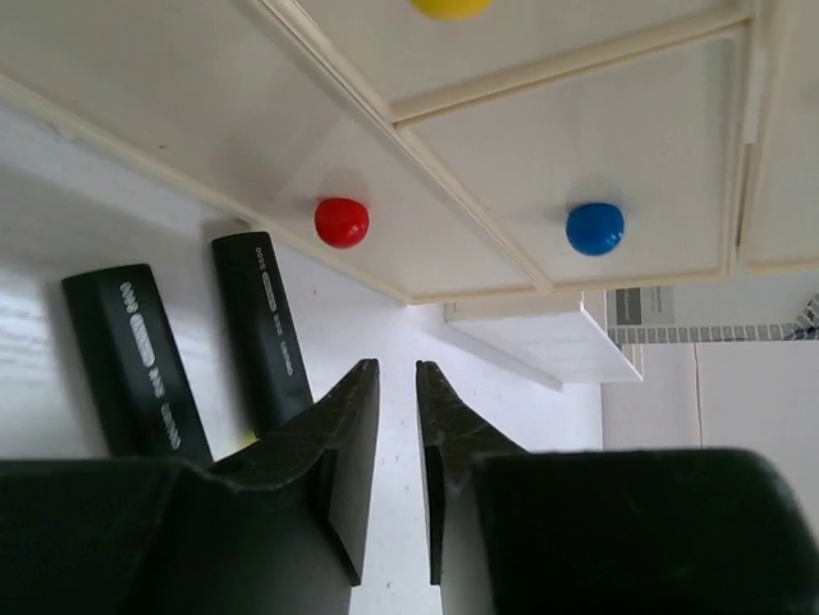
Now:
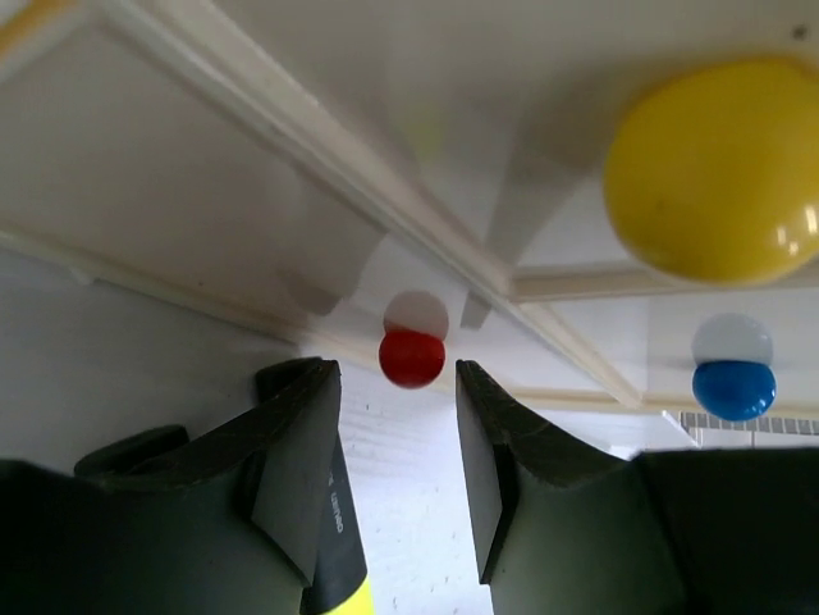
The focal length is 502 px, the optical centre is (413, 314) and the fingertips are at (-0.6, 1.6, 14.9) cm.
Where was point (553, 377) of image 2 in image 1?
[484, 270]
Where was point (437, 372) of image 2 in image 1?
[360, 232]
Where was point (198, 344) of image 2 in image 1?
[161, 208]
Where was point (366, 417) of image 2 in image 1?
[314, 301]
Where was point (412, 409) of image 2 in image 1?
[353, 304]
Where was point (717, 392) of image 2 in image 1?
[583, 235]
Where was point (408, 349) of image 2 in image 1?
[340, 216]
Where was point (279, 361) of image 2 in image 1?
[232, 233]
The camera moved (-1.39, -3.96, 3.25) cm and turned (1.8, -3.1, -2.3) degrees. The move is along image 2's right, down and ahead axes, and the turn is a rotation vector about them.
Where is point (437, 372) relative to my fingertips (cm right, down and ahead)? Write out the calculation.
In image 1: (360, 232)
Lens distortion: small
Without the rotation = (360, 232) rotated by (-1.8, 3.1, 2.3) degrees = (390, 247)
Parallax in y = 247 − 372 = -125 px
Pixels from centre = 247 − 314 = -67 px
Depth = (focal length × move down − pixels from centre × move ahead) ÷ parallax = (502 × (-3.96) − (-67) × 3.25) ÷ (-125) = (-1987.92 − (-217.75)) ÷ (-125) = -1770.17 ÷ (-125) = 14.2 cm
Right of the camera = (x − centre x) × depth ÷ focal length = (437 − 413) × 14.2 ÷ 502 = 0.7 cm
Down from the camera = (y − centre y) × depth ÷ focal length = (372 − 314) × 14.2 ÷ 502 = 1.6 cm
Offset = (right, down, depth) − fingertips = (0.7, 1.6, 14.2) − (-0.6, 1.6, 14.9) = (1.3, 0.0, -0.7) cm
Between the fingers? yes
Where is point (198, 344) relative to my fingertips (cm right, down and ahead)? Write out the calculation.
In image 1: (161, 208)
Lens distortion: small
Without the rotation = (161, 208) rotated by (-1.8, 3.1, 2.3) degrees = (200, 218)
Parallax in y = 218 − 344 = -126 px
Pixels from centre = 218 − 314 = -96 px
Depth = (focal length × move down − pixels from centre × move ahead) ÷ parallax = (502 × (-3.96) − (-96) × 3.25) ÷ (-126) = (-1987.92 − (-312)) ÷ (-126) = -1675.92 ÷ (-126) = 13.3 cm
Right of the camera = (x − centre x) × depth ÷ focal length = (198 − 413) × 13.3 ÷ 502 = -5.7 cm
Down from the camera = (y − centre y) × depth ÷ focal length = (344 − 314) × 13.3 ÷ 502 = 0.8 cm
Offset = (right, down, depth) − fingertips = (-5.7, 0.8, 13.3) − (-0.6, 1.6, 14.9) = (-5.1, -0.8, -1.6) cm
Between the fingers? no
